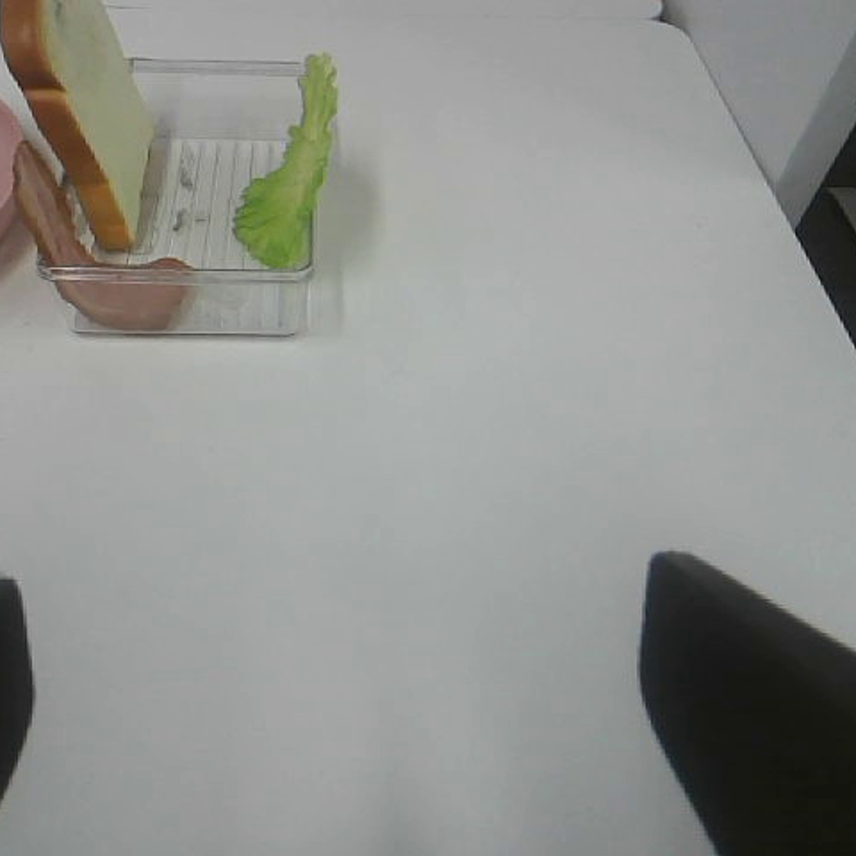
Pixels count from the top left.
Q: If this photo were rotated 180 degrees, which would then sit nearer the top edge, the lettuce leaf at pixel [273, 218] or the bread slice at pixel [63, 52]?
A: the lettuce leaf
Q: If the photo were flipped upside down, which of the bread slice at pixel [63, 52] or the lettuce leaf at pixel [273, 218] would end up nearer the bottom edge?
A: the bread slice
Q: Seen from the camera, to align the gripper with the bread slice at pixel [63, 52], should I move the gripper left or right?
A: left
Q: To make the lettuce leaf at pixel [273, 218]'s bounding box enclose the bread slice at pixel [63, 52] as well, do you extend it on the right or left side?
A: left
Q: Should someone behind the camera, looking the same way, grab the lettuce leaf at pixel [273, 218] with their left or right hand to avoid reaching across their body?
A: left
